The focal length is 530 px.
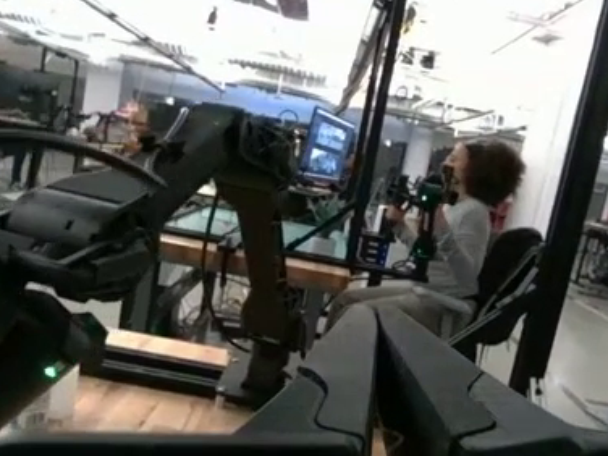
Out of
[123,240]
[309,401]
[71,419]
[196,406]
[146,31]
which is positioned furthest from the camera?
[146,31]

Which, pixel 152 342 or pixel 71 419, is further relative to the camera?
pixel 152 342

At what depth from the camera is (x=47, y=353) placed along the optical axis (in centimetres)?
25.1

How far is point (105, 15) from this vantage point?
4854 millimetres

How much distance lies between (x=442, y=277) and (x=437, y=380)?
1.88 meters

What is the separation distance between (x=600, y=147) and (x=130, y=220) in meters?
0.60

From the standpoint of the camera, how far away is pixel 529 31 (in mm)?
4113

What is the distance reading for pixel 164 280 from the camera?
6.217 feet

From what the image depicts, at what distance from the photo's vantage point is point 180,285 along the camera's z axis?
6.789ft

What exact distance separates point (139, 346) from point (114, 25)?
482.0 centimetres

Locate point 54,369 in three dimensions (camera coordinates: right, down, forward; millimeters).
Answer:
(-120, 68, 257)

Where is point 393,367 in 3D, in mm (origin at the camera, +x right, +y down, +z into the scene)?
(15, 23, 84)

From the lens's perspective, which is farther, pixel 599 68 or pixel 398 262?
pixel 398 262

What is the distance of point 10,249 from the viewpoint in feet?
0.81

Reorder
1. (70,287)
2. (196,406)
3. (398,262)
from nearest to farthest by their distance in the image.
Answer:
(70,287) < (196,406) < (398,262)

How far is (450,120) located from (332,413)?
5064 mm

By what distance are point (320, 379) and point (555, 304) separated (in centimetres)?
71.5

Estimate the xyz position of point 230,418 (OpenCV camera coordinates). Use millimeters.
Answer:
(-96, 250, 688)

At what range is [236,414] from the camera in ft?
2.29

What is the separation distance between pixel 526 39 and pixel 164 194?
14.948 ft

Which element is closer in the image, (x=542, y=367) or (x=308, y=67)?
(x=542, y=367)

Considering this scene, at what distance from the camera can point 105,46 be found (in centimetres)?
503.5

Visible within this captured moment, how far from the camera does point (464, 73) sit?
4552mm
